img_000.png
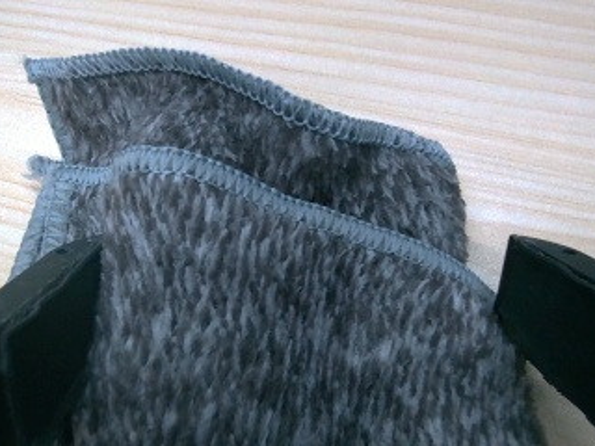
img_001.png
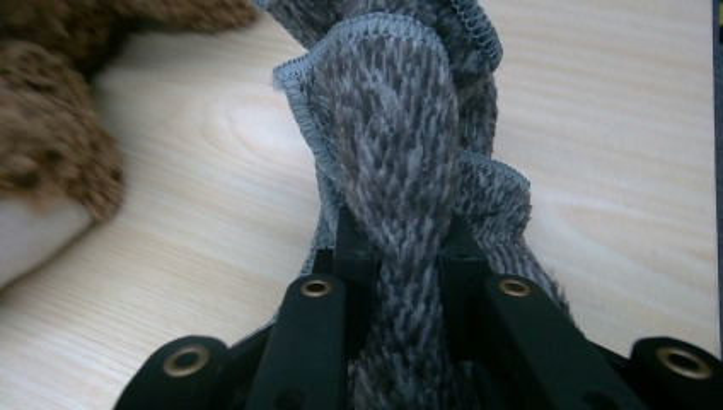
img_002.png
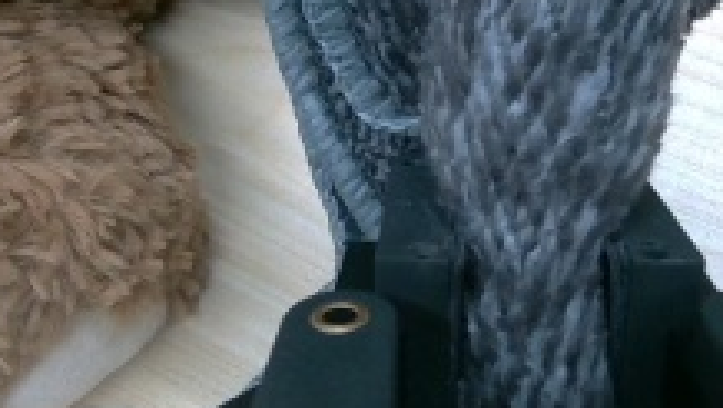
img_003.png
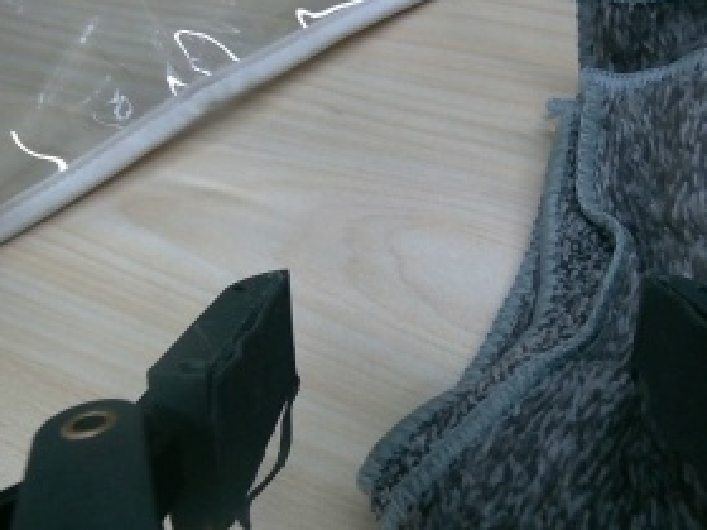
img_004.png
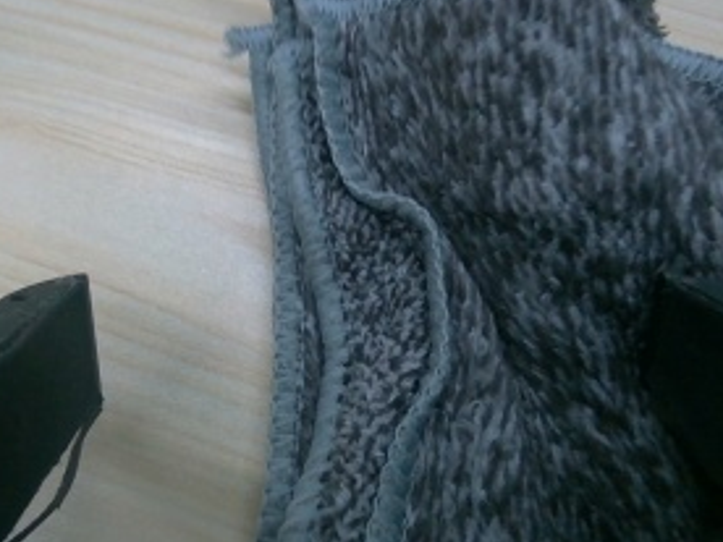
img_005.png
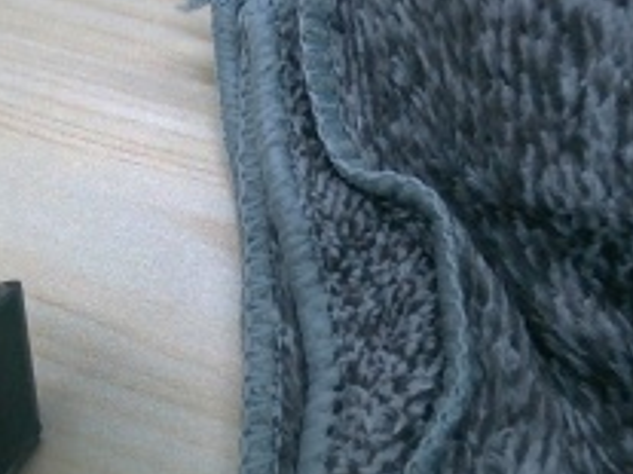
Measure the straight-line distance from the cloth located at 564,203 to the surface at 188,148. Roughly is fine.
65 mm
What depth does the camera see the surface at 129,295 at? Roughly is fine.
105 mm
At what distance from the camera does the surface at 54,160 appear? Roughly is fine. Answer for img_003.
198 mm
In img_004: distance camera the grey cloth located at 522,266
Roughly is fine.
92 mm
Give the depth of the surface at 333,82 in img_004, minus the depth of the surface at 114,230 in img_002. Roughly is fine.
-47 mm
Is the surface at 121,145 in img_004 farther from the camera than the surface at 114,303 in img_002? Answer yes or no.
no
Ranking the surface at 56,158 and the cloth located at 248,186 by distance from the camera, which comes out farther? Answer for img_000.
the surface at 56,158
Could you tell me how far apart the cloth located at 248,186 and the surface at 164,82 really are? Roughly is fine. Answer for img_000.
31 mm
